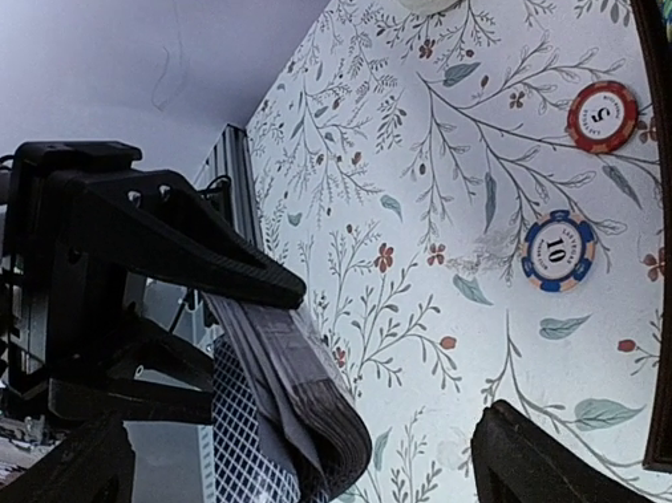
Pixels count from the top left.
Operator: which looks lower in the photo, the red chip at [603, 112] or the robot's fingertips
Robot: the robot's fingertips
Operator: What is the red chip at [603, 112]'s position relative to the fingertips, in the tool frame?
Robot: 14.9 cm to the right, then 4.9 cm up, then 12.2 cm forward
